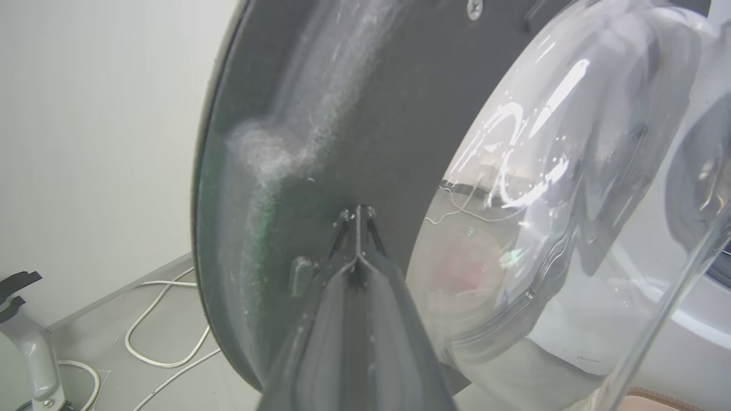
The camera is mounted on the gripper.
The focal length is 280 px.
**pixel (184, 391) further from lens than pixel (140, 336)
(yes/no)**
No

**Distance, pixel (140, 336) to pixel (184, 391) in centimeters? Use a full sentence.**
A straight line from pixel (140, 336) to pixel (184, 391) would be 19.3 centimeters long.

